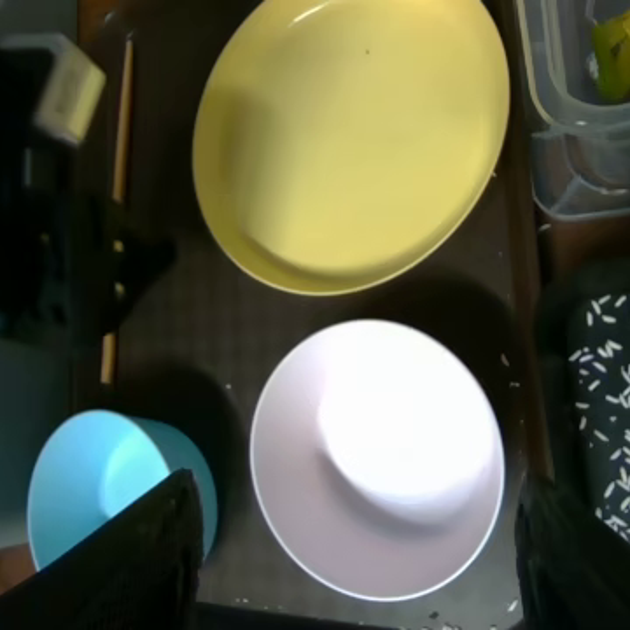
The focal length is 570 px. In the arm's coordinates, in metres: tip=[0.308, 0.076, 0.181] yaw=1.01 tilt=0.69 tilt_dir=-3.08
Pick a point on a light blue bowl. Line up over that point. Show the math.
Light blue bowl: at (109, 454)
Where the gripper would land: (528, 431)
Gap right in the image ≈ -0.253 m
Gap up in the image ≈ -0.026 m
Image right, in the arm's axes = (cos(yaw), sin(yaw)) = (cos(1.01), sin(1.01)) = (0.532, 0.847)
Image up, in the arm's axes = (-sin(yaw), cos(yaw)) = (-0.847, 0.532)
Move = gap right · image right + gap up · image up = -0.253 · (0.532, 0.847) + (-0.026) · (-0.847, 0.532) = (-0.113, -0.228) m
New position = tip + move = (0.308, 0.076) + (-0.113, -0.228) = (0.195, -0.152) m
Distance to move = √((-0.113)² + (-0.228)²) = 0.254 m
Lined up already (within 0.02 m)? 0.254 ≥ 0.02, so no
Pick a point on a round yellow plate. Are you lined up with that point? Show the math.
Round yellow plate: at (354, 114)
Where the gripper would land: (528, 431)
Gap right in the image ≈ -0.088 m
Gap up in the image ≈ 0.168 m
Image right, in the arm's axes = (cos(yaw), sin(yaw)) = (cos(1.01), sin(1.01)) = (0.532, 0.847)
Image up, in the arm's axes = (-sin(yaw), cos(yaw)) = (-0.847, 0.532)
Move = gap right · image right + gap up · image up = -0.088 · (0.532, 0.847) + 0.168 · (-0.847, 0.532) = (-0.189, 0.015) m
New position = tip + move = (0.308, 0.076) + (-0.189, 0.015) = (0.119, 0.091) m
Distance to move = √((-0.189)² + 0.015²) = 0.190 m
Lined up (within 0.02 m)? 0.190 ≥ 0.02, so no
